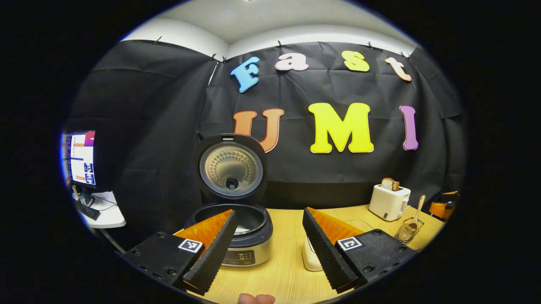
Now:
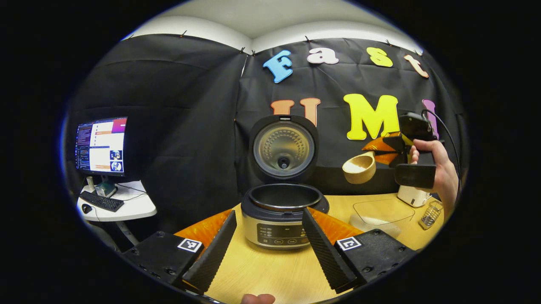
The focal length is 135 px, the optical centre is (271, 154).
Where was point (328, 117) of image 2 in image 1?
[291, 129]
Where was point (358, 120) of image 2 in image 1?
[323, 132]
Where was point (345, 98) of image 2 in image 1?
[310, 107]
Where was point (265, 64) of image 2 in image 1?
[233, 72]
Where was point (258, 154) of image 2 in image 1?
[205, 174]
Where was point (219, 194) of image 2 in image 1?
[185, 207]
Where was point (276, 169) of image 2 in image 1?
[225, 189]
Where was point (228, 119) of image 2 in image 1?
[191, 130]
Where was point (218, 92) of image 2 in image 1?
[183, 103]
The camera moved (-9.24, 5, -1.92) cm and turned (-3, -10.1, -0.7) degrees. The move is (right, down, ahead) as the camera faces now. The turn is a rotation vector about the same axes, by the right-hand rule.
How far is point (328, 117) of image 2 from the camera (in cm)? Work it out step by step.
Same point in image 1: (291, 129)
Lens distortion: too large to triangulate
Estimated depth: about 68.5 cm
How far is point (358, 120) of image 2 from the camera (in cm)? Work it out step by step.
Same point in image 1: (323, 132)
Lens distortion: too large to triangulate
Estimated depth: about 58.8 cm
